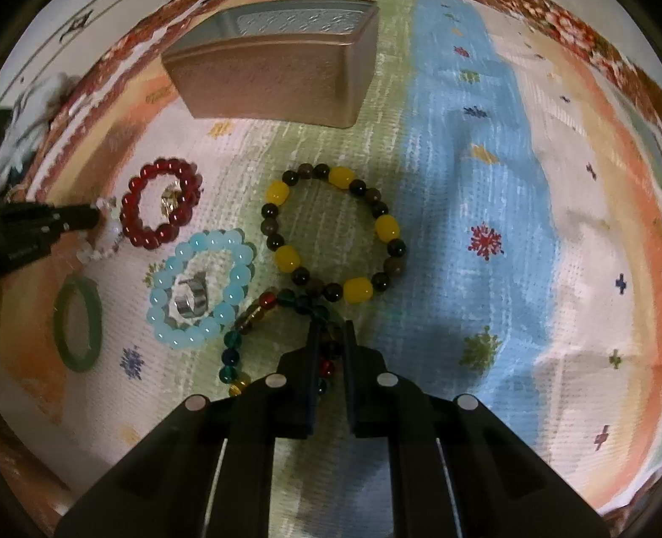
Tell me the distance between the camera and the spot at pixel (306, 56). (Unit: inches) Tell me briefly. It's roughly 4.1 in from the lens.
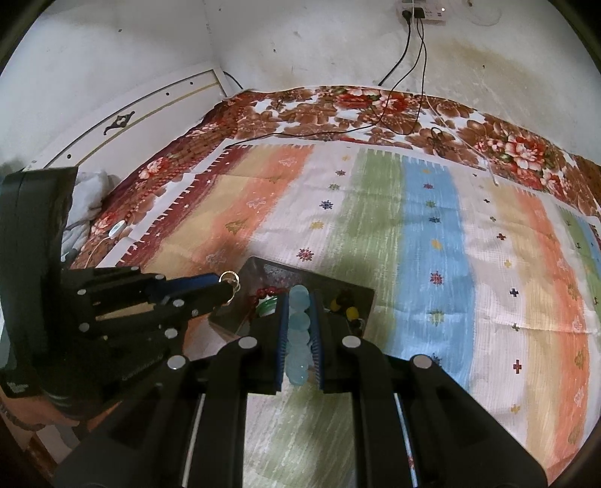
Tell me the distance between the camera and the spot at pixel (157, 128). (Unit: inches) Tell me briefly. It's roughly 27.8 in from the lens.
